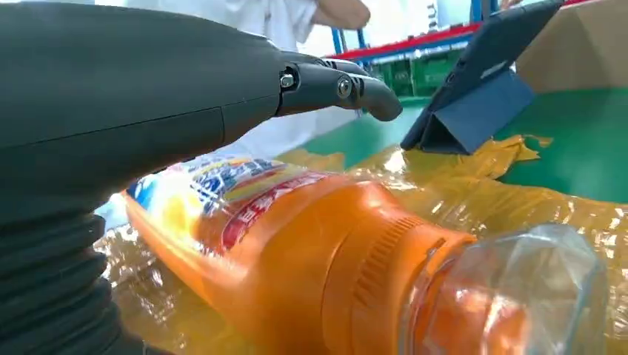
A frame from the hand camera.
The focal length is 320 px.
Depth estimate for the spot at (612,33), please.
Around 16.1 inches.

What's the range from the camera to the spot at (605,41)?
About 16.3 inches.

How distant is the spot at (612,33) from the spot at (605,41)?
Estimated: 0.4 inches.

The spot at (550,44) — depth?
Roughly 17.2 inches.

